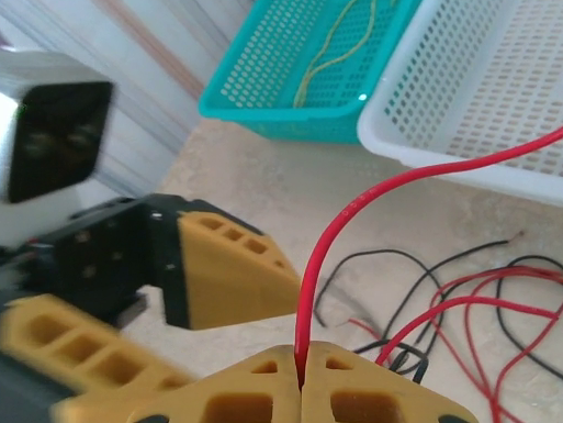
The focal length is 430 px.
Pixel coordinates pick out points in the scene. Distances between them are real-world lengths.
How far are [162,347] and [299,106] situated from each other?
37.1 centimetres

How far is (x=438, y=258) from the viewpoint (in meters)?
0.41

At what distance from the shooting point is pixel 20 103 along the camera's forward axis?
127 millimetres

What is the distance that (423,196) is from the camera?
1.493 feet

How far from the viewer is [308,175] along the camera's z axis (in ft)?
1.83

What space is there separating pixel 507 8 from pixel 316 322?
0.43m

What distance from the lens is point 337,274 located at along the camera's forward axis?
467 millimetres

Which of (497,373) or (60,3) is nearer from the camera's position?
(497,373)

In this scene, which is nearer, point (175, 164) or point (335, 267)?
point (335, 267)

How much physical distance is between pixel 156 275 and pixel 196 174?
0.49 m

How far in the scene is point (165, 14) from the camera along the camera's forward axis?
73.9 cm

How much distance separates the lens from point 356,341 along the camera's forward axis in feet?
1.38

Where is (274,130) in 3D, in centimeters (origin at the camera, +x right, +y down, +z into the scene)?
(-0.8, -10.5, 56.1)

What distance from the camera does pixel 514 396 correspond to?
0.33m

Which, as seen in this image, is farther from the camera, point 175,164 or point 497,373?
point 175,164

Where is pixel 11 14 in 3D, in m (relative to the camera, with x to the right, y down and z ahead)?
(-0.360, -0.263, 0.589)

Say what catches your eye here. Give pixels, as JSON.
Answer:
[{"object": "thin red wire", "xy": [306, 290]}, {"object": "red cable", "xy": [339, 218]}]

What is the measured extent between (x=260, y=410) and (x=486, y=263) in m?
0.37
